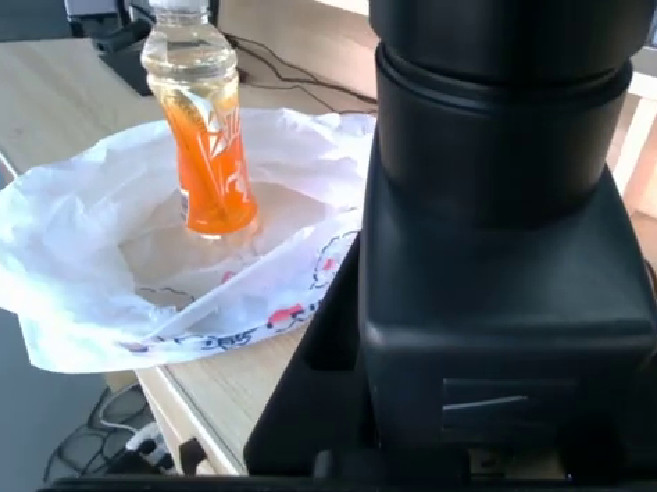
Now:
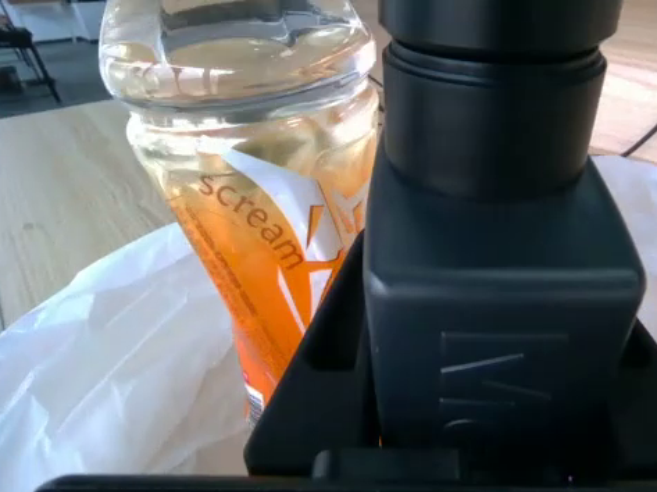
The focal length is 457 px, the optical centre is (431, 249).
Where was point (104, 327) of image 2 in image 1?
[114, 163]
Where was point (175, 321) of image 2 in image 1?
[144, 169]
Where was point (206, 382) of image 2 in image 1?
[157, 201]
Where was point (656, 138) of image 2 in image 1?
hidden
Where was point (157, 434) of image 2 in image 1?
[134, 217]
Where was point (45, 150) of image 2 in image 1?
[9, 78]
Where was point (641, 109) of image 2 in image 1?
hidden
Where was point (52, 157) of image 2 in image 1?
[18, 84]
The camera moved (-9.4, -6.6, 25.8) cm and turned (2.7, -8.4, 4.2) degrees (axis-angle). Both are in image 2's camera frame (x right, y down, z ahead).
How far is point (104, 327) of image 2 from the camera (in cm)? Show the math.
Match in image 1: (114, 163)
Lens distortion: small
Corrected for the turn = (114, 163) rotated by (-2.7, 8.4, -4.2) degrees = (202, 210)
Disparity in y = 210 - 327 = -117 px
Pixels from centre = 210 - 249 = -39 px
Depth = (focal length × move down - pixels from centre × move ahead) / disparity = (457 × (-6.6) - (-39) × 25.8) / (-117) = (-3016.2 - (-1006.2)) / (-117) = -2010 / (-117) = 17.2 cm
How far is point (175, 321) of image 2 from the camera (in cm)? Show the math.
Match in image 1: (144, 169)
Lens distortion: small
Corrected for the turn = (144, 169) rotated by (-2.7, 8.4, -4.2) degrees = (228, 213)
Disparity in y = 213 - 321 = -108 px
Pixels from centre = 213 - 249 = -36 px
Depth = (focal length × move down - pixels from centre × move ahead) / disparity = (457 × (-6.6) - (-36) × 25.8) / (-108) = (-3016.2 - (-928.8)) / (-108) = -2087.4 / (-108) = 19.3 cm
